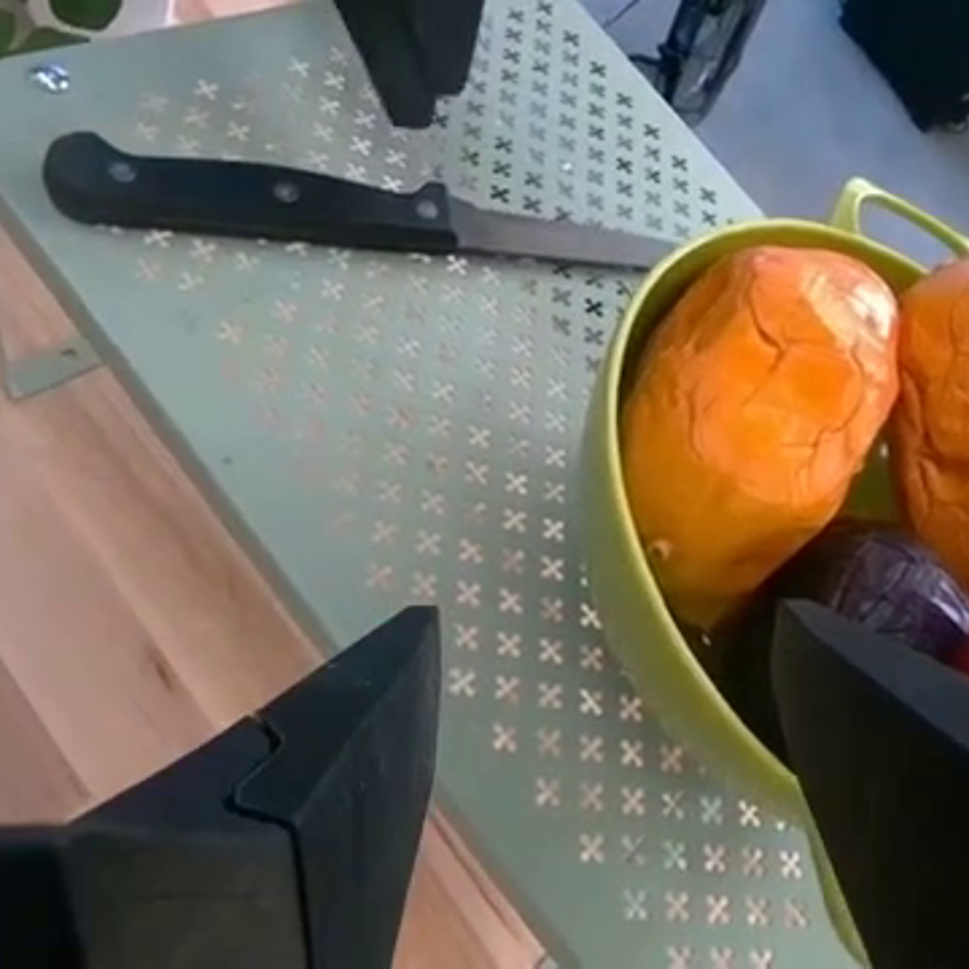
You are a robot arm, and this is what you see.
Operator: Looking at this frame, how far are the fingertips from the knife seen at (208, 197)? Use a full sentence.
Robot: Distance from the claw tips to the knife seen at (208, 197) is estimated at 0.181 meters.
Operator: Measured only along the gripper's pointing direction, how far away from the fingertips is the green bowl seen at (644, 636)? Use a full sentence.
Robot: The gripper's remaining advance to be level with the green bowl seen at (644, 636) is 0.045 meters.
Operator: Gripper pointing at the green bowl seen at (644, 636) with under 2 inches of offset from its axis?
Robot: yes
